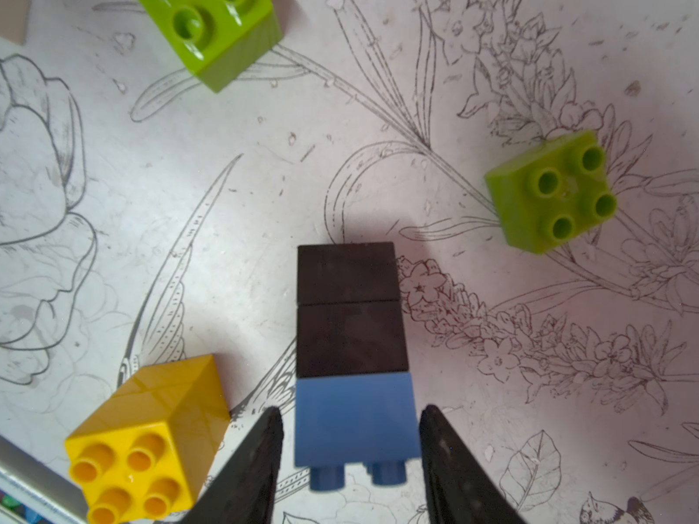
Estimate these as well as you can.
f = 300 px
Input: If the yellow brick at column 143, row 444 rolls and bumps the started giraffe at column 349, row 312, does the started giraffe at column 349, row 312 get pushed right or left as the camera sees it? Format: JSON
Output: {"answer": "right"}
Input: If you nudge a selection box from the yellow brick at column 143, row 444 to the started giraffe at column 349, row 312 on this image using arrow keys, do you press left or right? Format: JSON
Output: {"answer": "right"}
